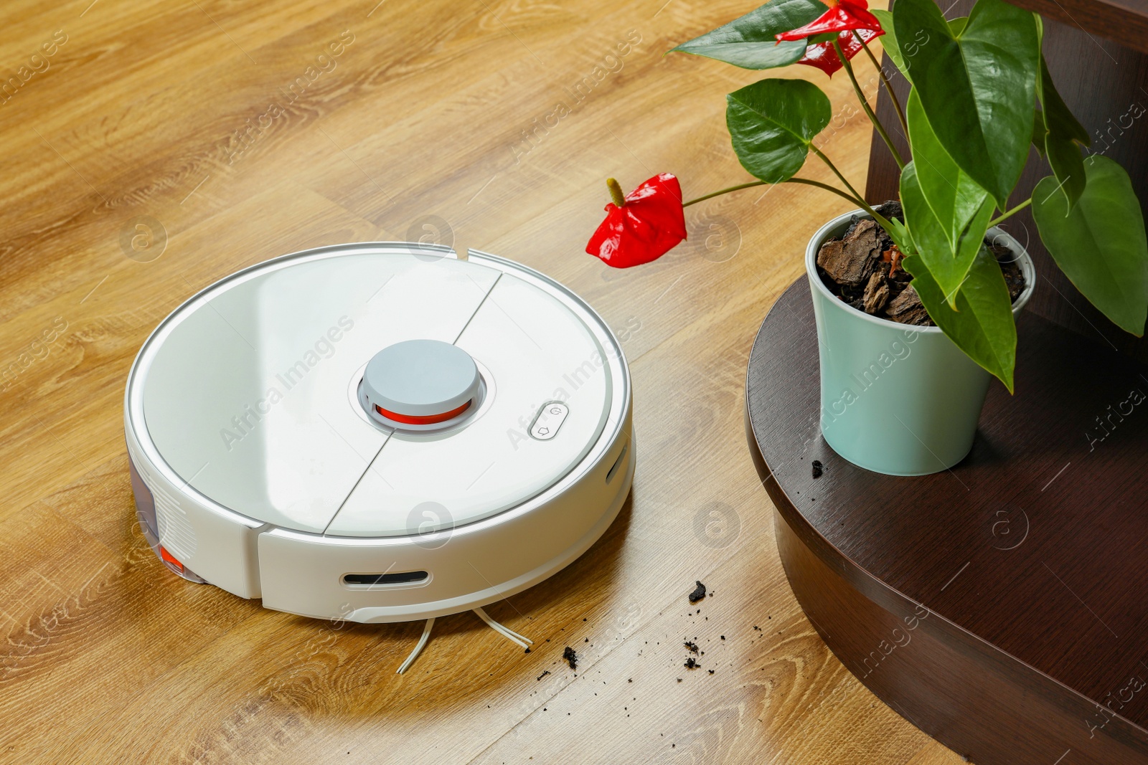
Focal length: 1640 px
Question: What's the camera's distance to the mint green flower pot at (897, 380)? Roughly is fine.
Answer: About 103 cm.

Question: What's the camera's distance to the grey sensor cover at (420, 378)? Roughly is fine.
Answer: About 120 cm.

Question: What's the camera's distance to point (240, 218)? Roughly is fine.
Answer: About 159 cm.

